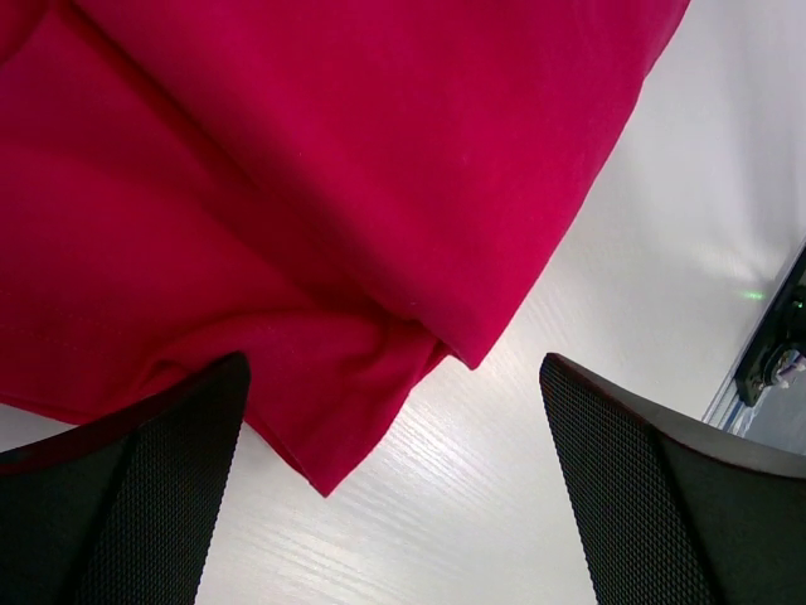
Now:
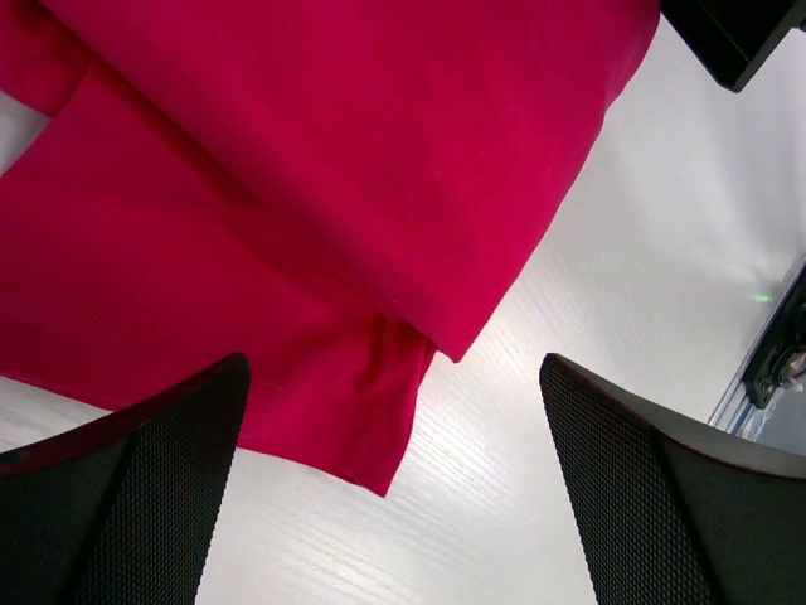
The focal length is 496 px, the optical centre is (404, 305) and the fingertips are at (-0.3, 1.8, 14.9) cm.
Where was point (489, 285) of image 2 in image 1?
[511, 284]
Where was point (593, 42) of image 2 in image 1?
[633, 12]
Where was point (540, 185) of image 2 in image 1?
[571, 173]
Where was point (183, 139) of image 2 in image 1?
[169, 102]
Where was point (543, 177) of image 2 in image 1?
[575, 164]
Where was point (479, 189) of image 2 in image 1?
[505, 174]
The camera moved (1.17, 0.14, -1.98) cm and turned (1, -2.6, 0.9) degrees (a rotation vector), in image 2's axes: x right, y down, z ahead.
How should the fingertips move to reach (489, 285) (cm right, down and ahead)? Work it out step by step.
Same point in image 1: (511, 284)
Lens distortion: small
Without the rotation = (511, 284) rotated by (-1, 2.6, -0.9) degrees = (534, 291)
Shift in x = 534 - 489 = 45 px
Pixels from centre = 534 - 404 = 130 px
Depth = (focal length · move right - pixels from centre · move ahead) / shift = (496 · 1.17 - 130 · (-1.98)) / 45 = (580.32 - (-257.4)) / 45 = 837.72 / 45 = 18.6 cm
Right of the camera = (x - centre x) · depth / focal length = (489 - 404) · 18.6 / 496 = 3.2 cm
Down from the camera = (y - centre y) · depth / focal length = (285 - 305) · 18.6 / 496 = -0.8 cm
From the fingertips = (right, down, depth) - fingertips = (3.2, -0.8, 18.6) - (-0.3, 1.8, 14.9) = (3.5, -2.6, 3.7) cm
Between the fingers? no
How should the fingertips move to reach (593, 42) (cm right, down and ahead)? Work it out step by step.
Same point in image 1: (633, 12)
Lens distortion: small
Without the rotation = (633, 12) rotated by (-1, 2.6, -0.9) degrees = (654, 14)
Shift in x = 654 - 593 = 61 px
Pixels from centre = 654 - 404 = 250 px
Depth = (focal length · move right - pixels from centre · move ahead) / shift = (496 · 1.17 - 250 · (-1.98)) / 61 = (580.32 - (-495)) / 61 = 1075.32 / 61 = 17.6 cm
Right of the camera ≈ 6.9 cm
Down from the camera ≈ -9.4 cm
From the fingertips = (right, down, depth) - fingertips = (6.9, -9.4, 17.6) - (-0.3, 1.8, 14.9) = (7.2, -11.2, 2.7) cm
Between the fingers? no
